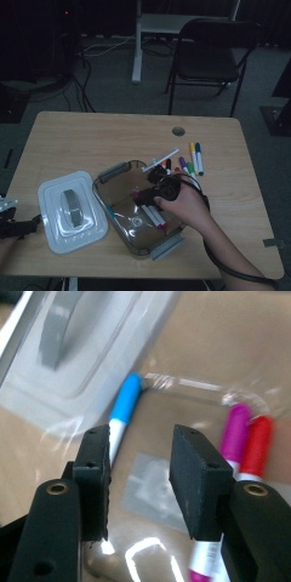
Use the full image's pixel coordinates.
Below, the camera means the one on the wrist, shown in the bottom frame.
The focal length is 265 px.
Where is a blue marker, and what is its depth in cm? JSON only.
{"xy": [123, 406], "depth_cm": 23.3}
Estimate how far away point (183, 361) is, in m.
0.24
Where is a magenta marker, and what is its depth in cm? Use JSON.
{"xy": [235, 433], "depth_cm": 19.6}
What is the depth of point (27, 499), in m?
0.26
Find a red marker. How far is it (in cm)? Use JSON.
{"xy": [257, 448], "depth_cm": 19.2}
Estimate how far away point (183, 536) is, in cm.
20.6
